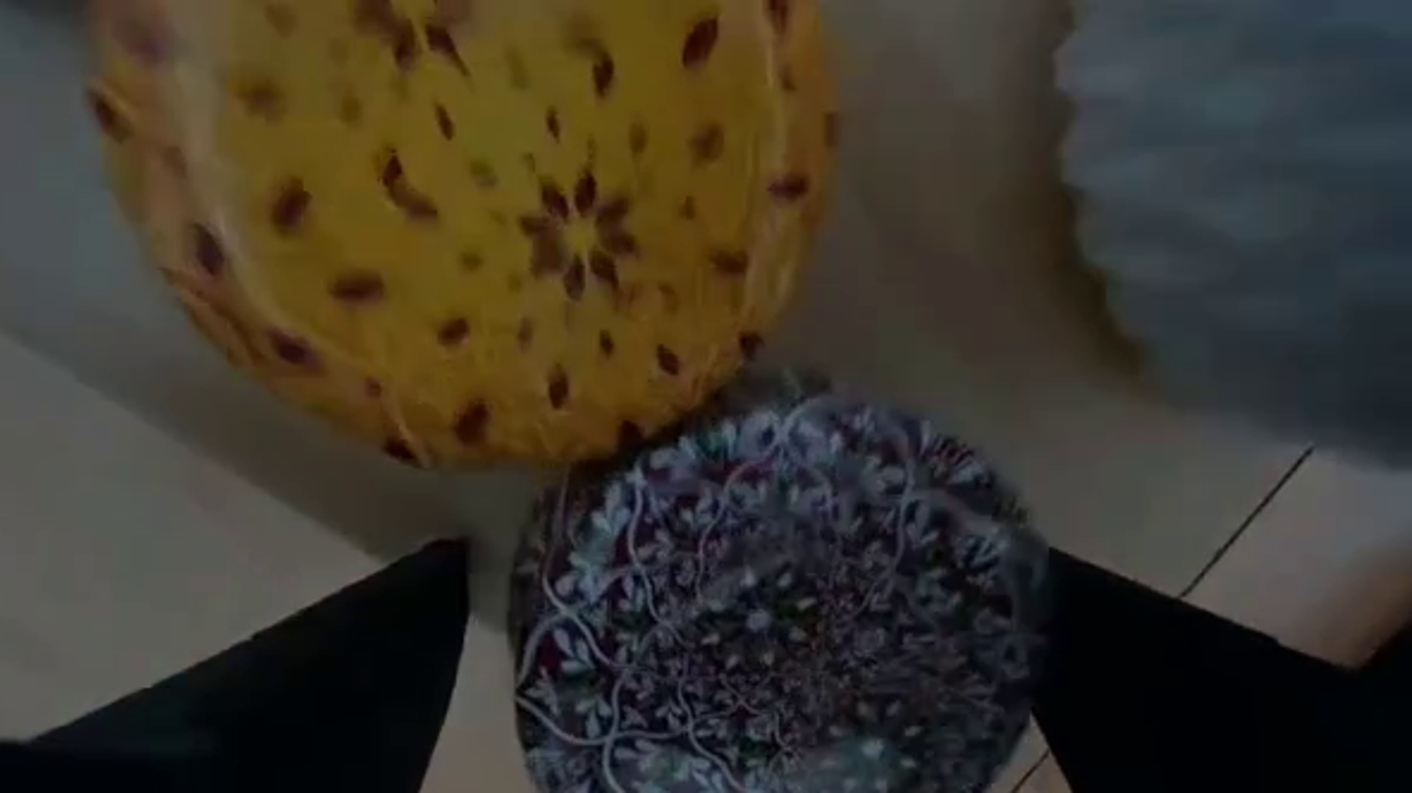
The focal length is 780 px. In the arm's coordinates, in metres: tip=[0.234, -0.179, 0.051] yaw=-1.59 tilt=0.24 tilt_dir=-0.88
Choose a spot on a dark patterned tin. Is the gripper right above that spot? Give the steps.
Dark patterned tin: pixel (768, 624)
Spot straight below the gripper: (731, 567)
Error right in the image ≈ -0.003 m
Error up in the image ≈ 0.004 m
Image right, in the arm's axes = (cos(yaw), sin(yaw)) = (cos(-1.59), sin(-1.59)) = (-0.019, -1.000)
Image up, in the arm's axes = (-sin(yaw), cos(yaw)) = (1.000, -0.019)
Move = error right × image right + error up × image up = -0.003 × (-0.019, -1.000) + 0.004 × (1.000, -0.019) = (0.004, 0.003) m
Goal = tip + move = (0.234, -0.179) + (0.004, 0.003) = (0.238, -0.176) m
Length of the move = √(0.004² + 0.003²) = 0.005 m
Lined up (within 0.02 m)? 0.005 < 0.02, so yes
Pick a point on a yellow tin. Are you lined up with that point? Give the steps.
Yellow tin: pixel (457, 204)
Spot straight below the gripper: (731, 567)
Error right in the image ≈ -0.033 m
Error up in the image ≈ 0.046 m
Image right, in the arm's axes = (cos(yaw), sin(yaw)) = (cos(-1.59), sin(-1.59)) = (-0.019, -1.000)
Image up, in the arm's axes = (-sin(yaw), cos(yaw)) = (1.000, -0.019)
Move = error right × image right + error up × image up = -0.033 × (-0.019, -1.000) + 0.046 × (1.000, -0.019) = (0.047, 0.032) m
Goal = tip + move = (0.234, -0.179) + (0.047, 0.032) = (0.281, -0.147) m
Length of the move = √(0.047² + 0.032²) = 0.057 m
Lined up (within 0.02 m)? 0.057 ≥ 0.02, so no
